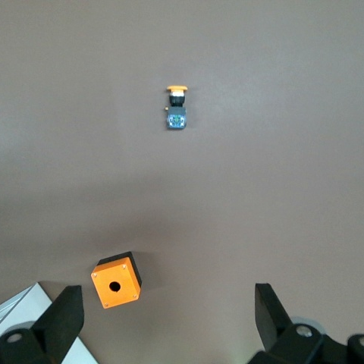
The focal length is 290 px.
Relative to the end effector, the orange box at (117, 281) falls on the left.
Looking through the wrist camera, the vertical separation between the gripper's forward line and the orange-capped switch at (177, 109) is 15.1cm up.
The z-distance from the camera to the orange-capped switch at (177, 109) is 54.2cm.
The forward offset of the orange box at (117, 281) from the gripper's fingertips along the gripper's axis is 38.4cm.
